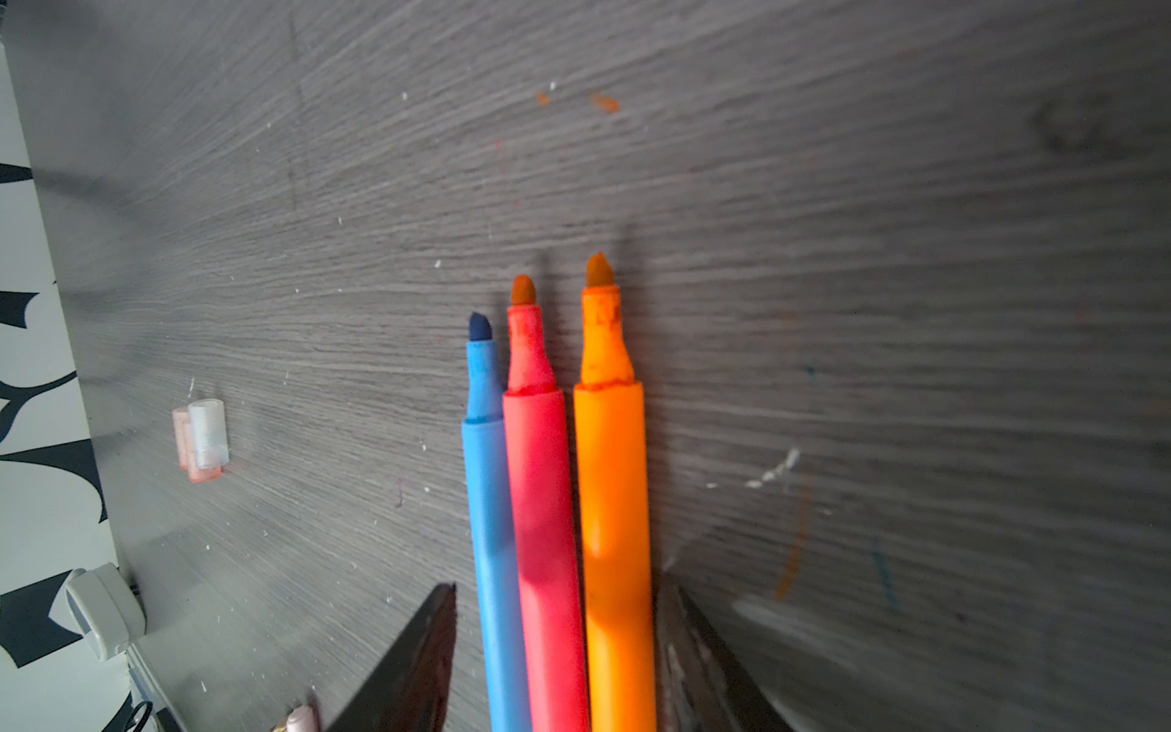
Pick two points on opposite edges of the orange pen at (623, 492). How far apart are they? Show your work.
Physical span ≈ 1.5 cm
Opposite edges: (580, 494), (647, 491)
Span in pixels = √((647 - 580)² + (494 - 491)²) = 67 px
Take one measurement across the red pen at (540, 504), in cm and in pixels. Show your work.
Physical span ≈ 1.4 cm
Opposite edges: (513, 506), (571, 502)
Span in pixels = √((571 - 513)² + (506 - 502)²) = 58 px
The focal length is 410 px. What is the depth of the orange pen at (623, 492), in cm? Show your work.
Depth = focal length · physical span / span in pixels = 410 · 1.5 / 67 = 9.2 cm
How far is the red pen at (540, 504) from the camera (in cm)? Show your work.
Depth = focal length · physical span / span in pixels = 410 · 1.4 / 58 = 9.9 cm
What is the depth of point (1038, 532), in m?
0.062
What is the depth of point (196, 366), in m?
0.254
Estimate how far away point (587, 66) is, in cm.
8.9
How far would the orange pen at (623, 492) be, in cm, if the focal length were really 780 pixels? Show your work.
Depth = focal length · physical span / span in pixels = 780 · 1.5 / 67 = 17.5 cm
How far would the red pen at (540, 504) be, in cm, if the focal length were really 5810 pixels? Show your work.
Depth = focal length · physical span / span in pixels = 5810 · 1.4 / 58 = 140.2 cm
